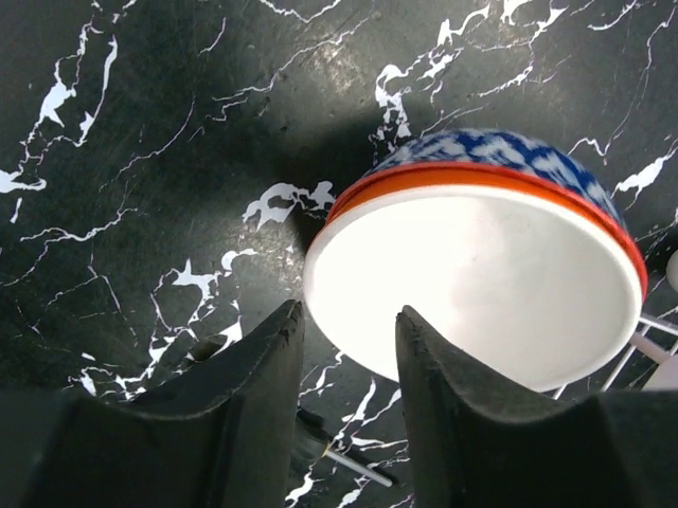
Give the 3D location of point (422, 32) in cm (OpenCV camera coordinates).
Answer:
(3.5, -9.2, 18.9)

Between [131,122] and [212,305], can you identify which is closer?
[131,122]

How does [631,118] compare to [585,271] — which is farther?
[631,118]

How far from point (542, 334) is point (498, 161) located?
3.23 inches

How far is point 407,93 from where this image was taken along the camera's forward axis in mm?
198

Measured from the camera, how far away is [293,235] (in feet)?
0.70

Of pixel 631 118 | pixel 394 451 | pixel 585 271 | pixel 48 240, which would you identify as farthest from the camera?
pixel 394 451

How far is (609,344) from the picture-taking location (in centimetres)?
15.6

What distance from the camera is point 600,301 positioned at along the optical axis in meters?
0.15

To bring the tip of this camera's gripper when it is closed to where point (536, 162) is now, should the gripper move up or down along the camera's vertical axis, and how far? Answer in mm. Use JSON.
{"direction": "up", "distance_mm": 46}

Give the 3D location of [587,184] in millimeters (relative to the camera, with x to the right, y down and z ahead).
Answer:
(77, -21, 138)

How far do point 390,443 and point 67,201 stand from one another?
217 mm

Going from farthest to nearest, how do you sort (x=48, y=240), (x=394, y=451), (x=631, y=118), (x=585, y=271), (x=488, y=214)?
(x=394, y=451) → (x=631, y=118) → (x=48, y=240) → (x=488, y=214) → (x=585, y=271)

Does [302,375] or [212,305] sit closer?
[212,305]

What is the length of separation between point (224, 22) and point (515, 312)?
0.16m

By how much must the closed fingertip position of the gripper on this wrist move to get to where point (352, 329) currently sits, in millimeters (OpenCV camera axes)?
(2, 12, 38)

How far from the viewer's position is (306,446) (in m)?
0.24

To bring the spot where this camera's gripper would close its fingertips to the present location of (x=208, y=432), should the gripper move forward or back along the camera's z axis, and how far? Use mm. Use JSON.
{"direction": "back", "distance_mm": 95}

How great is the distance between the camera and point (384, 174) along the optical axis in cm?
14.3

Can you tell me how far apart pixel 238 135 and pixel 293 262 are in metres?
0.06

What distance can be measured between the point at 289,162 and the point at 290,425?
118mm

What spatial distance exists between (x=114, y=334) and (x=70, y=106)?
0.337ft

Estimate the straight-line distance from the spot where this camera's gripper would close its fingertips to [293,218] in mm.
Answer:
75

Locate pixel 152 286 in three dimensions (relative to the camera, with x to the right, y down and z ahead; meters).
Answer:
(-0.085, 0.015, 0.211)

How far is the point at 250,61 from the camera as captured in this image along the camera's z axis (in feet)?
0.60

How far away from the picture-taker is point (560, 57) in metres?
0.20

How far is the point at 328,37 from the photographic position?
0.18m
